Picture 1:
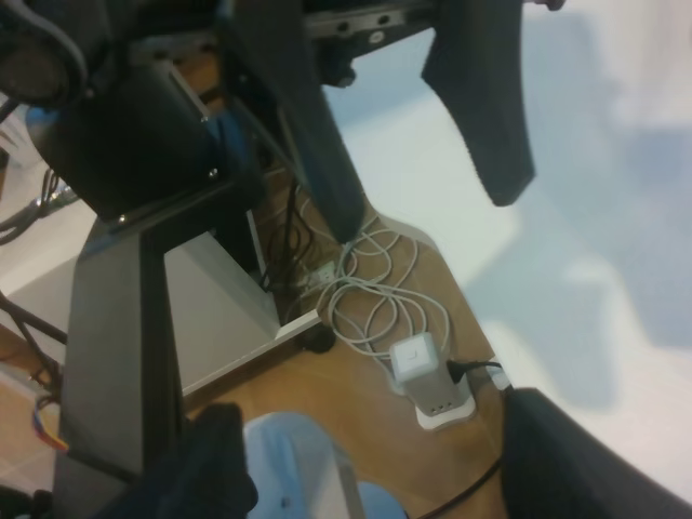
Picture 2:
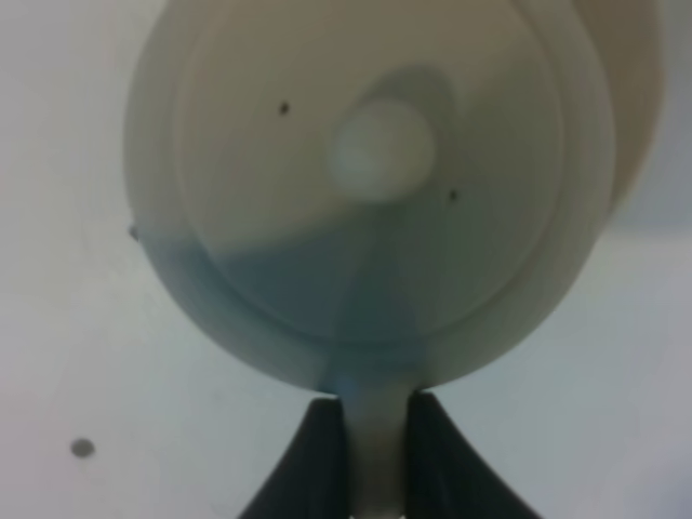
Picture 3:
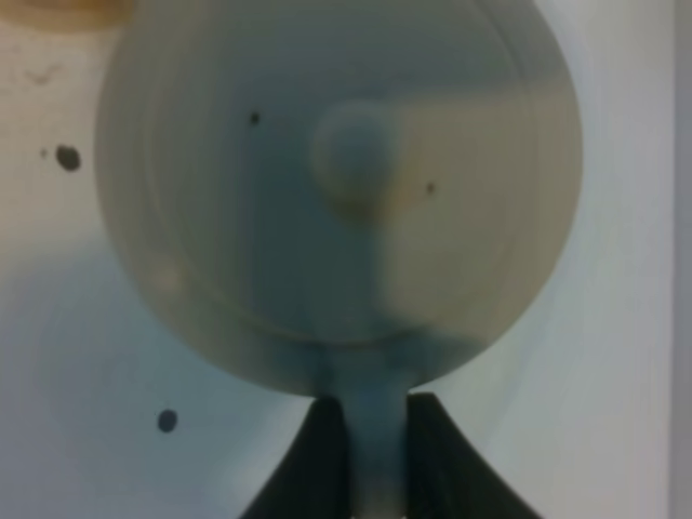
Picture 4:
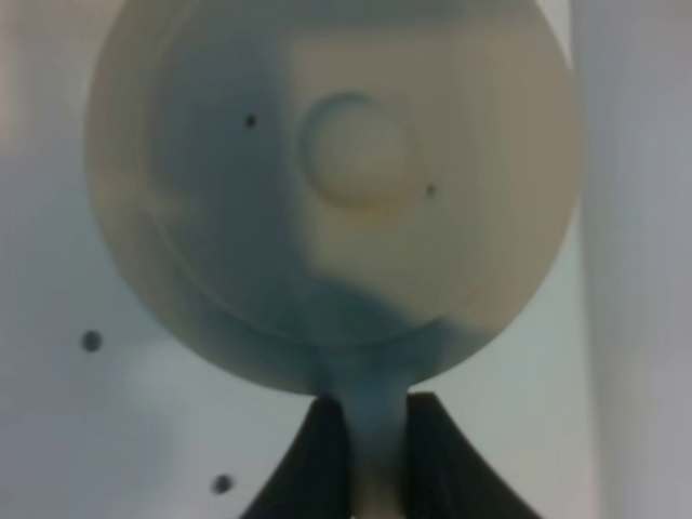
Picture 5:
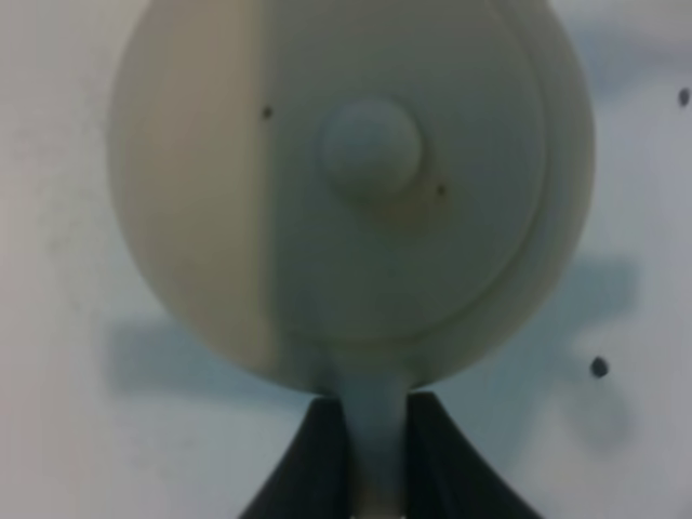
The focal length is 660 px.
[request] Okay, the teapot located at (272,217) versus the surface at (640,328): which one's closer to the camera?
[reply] The teapot located at (272,217)
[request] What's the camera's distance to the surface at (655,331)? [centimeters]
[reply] Approximately 28.5 cm
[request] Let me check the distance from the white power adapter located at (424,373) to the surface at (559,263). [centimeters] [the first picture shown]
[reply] Approximately 76.7 cm
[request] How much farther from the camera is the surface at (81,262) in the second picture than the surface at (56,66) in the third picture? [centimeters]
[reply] 3.1 cm
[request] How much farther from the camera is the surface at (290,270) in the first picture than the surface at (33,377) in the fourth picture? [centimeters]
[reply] 145.7 cm
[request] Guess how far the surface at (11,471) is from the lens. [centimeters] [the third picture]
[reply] Approximately 17.6 cm
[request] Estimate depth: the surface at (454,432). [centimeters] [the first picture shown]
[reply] Approximately 120.0 cm
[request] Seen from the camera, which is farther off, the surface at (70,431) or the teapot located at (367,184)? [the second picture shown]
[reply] The surface at (70,431)
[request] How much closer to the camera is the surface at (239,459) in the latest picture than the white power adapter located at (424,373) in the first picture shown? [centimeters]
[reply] 86.3 cm
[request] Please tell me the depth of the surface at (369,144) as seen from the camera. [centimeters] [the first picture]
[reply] Approximately 47.1 cm
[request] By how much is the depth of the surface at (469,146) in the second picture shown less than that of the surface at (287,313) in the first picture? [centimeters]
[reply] 140.3 cm
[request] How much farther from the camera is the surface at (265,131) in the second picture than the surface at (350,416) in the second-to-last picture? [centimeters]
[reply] 5.5 cm
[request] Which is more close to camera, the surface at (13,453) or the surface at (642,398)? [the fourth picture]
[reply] The surface at (13,453)
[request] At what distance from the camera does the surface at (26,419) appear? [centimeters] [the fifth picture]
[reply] Approximately 20.4 cm
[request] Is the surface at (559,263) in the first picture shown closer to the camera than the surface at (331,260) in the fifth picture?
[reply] No
